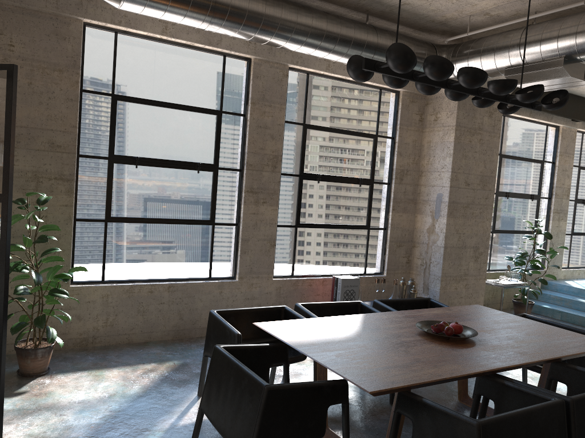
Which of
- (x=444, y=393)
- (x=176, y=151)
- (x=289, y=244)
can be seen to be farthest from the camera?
(x=289, y=244)

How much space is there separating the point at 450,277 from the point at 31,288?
198 inches

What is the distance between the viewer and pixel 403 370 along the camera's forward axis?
9.35 ft

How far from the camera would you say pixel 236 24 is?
4828 mm

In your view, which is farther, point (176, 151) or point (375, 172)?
point (375, 172)

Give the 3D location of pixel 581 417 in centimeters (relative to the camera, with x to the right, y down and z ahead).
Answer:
(154, 106, 270)

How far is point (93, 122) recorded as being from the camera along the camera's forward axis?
16.2ft

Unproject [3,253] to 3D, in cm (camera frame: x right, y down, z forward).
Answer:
(-166, 20, 290)

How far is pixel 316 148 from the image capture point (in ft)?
20.7

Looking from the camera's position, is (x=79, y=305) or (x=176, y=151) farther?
(x=176, y=151)

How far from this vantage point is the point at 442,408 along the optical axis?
2.48 metres

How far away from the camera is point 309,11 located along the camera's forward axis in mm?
5182

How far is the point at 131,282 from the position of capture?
5.24m

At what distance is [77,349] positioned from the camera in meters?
4.96

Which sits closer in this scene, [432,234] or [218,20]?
[218,20]

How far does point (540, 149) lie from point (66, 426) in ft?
26.8

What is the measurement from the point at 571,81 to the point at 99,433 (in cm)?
540

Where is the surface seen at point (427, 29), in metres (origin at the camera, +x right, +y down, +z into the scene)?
(1.65, -2.33, 6.22)

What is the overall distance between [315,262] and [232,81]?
7.97 feet

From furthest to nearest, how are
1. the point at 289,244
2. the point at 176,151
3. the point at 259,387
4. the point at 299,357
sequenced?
the point at 289,244, the point at 176,151, the point at 299,357, the point at 259,387

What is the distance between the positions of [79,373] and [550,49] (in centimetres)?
536

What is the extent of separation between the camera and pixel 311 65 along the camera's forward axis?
599 cm

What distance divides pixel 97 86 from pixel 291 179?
2.39 metres
